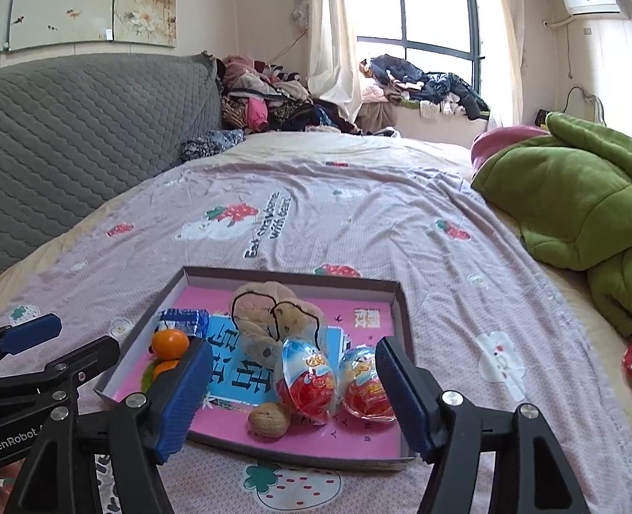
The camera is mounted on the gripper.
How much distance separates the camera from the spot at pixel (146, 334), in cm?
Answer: I'd say 29.0 centimeters.
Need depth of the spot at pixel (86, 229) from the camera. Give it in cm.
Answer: It's about 55.1 centimeters away.
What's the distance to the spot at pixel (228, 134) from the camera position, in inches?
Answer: The spot at pixel (228, 134) sits about 53.2 inches away.
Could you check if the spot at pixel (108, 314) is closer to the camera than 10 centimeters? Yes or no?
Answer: No
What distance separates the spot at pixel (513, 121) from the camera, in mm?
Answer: Approximately 1915 millimeters.
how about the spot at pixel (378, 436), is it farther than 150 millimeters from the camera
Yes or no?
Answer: Yes
